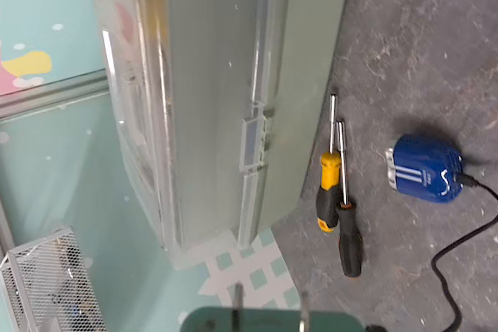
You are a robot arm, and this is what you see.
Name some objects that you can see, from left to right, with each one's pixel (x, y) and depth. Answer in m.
- yellow screwdriver: [327, 203]; 0.528 m
- black screwdriver: [350, 240]; 0.520 m
- blue cylindrical device: [426, 169]; 0.366 m

